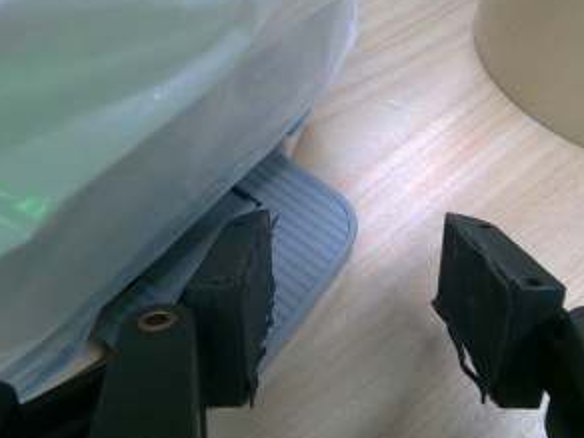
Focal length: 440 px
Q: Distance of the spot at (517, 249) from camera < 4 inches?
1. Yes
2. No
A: 1
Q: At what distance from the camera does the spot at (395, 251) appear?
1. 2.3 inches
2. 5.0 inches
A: 2
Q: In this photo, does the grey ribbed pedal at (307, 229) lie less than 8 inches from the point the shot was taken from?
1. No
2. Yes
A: 2
